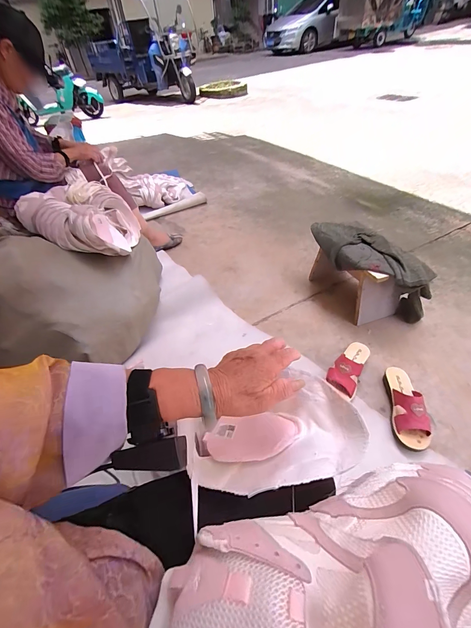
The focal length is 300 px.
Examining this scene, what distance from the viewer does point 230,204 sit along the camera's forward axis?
72.62 inches

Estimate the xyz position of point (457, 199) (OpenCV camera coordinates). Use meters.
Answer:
(1.338, -0.713, 1.815)

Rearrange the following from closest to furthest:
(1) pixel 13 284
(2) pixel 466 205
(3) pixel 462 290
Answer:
(1) pixel 13 284 → (3) pixel 462 290 → (2) pixel 466 205

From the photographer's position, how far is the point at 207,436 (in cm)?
42.6

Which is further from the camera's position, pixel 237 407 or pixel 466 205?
pixel 466 205

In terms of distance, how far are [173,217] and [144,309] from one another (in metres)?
0.982

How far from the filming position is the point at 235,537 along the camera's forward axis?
0.893 feet

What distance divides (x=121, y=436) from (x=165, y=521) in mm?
117

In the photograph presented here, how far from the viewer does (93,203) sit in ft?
3.492

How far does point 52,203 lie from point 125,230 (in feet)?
0.845

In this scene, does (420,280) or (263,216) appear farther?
(263,216)

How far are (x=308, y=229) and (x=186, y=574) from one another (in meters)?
1.448

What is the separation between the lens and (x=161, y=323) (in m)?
1.117

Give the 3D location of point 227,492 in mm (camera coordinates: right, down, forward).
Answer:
(-11, 190, 339)

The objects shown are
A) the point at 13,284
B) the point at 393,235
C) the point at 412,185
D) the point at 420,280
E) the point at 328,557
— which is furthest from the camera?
the point at 412,185

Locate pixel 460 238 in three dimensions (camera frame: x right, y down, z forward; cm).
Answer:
(108.2, -37.8, 146.8)

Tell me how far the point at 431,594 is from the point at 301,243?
4.475 ft

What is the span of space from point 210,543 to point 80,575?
0.102 m

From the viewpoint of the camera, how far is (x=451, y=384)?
3.017 ft

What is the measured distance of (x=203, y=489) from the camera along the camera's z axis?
34.5 cm

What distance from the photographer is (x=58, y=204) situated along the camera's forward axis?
0.992 meters

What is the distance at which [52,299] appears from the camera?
824mm

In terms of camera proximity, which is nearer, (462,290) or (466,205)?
(462,290)
